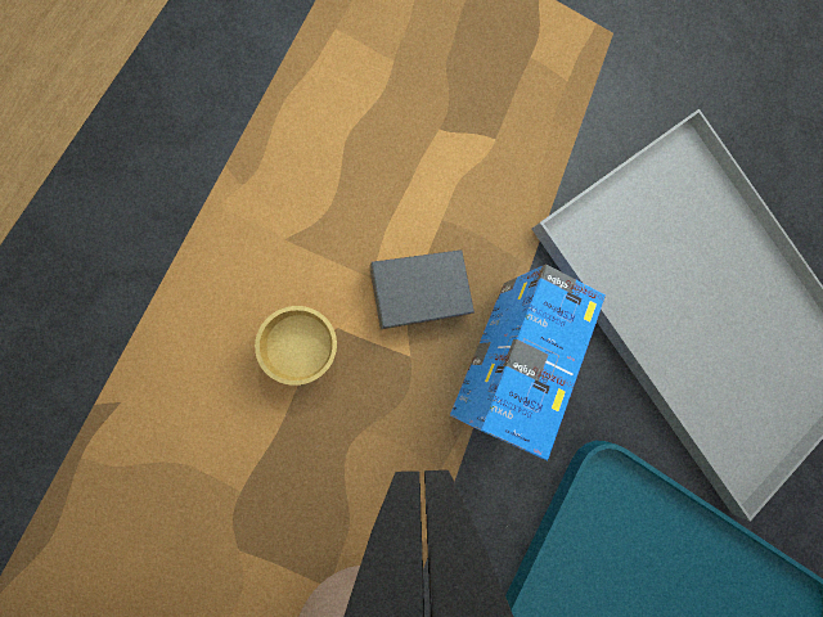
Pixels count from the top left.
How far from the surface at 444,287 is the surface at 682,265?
about 21.7 centimetres
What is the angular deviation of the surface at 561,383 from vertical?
about 90°
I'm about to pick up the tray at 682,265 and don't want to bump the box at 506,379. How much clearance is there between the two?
about 2.5 centimetres
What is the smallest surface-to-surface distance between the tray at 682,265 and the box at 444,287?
about 6.9 centimetres
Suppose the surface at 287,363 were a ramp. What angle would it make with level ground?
about 0°
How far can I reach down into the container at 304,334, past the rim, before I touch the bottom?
about 1.7 centimetres
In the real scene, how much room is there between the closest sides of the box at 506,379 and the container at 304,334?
about 9.2 centimetres
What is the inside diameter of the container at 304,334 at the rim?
about 4.5 centimetres
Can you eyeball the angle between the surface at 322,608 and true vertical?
about 0°
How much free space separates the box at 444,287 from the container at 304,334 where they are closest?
about 3.2 centimetres
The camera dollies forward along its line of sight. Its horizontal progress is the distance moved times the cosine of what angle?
about 77°
